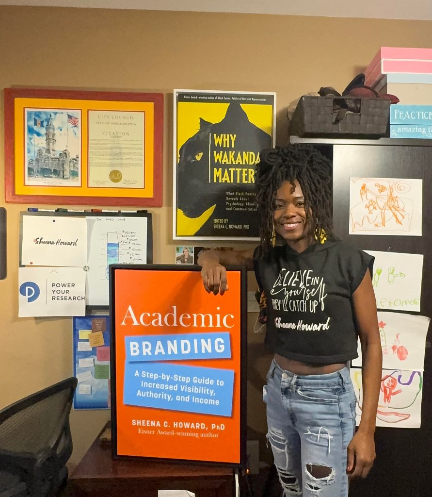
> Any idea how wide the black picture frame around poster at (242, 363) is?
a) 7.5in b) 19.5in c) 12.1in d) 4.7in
b
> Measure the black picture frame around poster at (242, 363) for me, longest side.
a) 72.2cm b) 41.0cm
a
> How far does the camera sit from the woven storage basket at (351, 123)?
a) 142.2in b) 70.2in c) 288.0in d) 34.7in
b
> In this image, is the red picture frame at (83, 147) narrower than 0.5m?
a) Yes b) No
b
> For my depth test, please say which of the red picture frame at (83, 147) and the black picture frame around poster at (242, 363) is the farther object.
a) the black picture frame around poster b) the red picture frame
b
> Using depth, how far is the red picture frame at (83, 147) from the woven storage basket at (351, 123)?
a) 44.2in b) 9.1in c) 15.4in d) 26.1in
a
